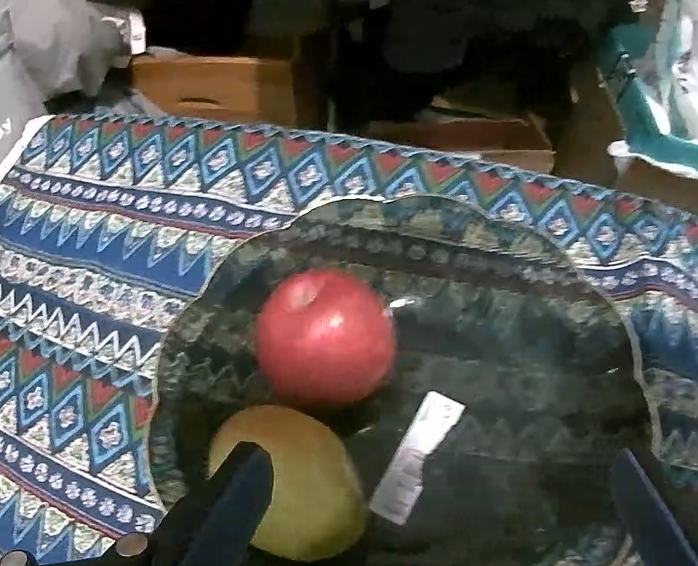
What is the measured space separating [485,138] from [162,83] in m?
0.574

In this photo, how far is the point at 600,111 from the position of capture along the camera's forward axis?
0.506 meters

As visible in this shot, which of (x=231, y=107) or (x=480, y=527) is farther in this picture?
(x=231, y=107)

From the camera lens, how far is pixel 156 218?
1.075 feet

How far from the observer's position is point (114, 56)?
636mm

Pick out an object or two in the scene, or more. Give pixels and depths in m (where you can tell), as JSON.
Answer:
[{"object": "tabletop", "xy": [59, 276], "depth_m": 0.303}, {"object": "matte yellow-green mango", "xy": [305, 483], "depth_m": 0.172}, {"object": "white paper label", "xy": [417, 468], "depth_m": 0.228}, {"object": "dark green glass bowl", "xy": [520, 291]}]

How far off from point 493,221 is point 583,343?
84 mm

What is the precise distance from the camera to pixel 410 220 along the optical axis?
0.274m

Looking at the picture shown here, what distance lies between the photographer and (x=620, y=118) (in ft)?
1.512

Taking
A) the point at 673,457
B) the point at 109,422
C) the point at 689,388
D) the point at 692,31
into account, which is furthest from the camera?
the point at 692,31

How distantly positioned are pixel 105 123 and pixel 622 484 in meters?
0.443

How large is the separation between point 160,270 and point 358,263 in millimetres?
137

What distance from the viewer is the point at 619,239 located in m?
0.282

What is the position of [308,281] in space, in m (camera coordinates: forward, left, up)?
(0.227, 0.019, 0.001)

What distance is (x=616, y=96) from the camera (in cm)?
47.2

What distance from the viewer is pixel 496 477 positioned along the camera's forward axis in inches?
8.70

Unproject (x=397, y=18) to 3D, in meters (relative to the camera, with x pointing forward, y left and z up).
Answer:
(0.454, -0.040, 0.287)

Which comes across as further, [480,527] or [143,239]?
[143,239]
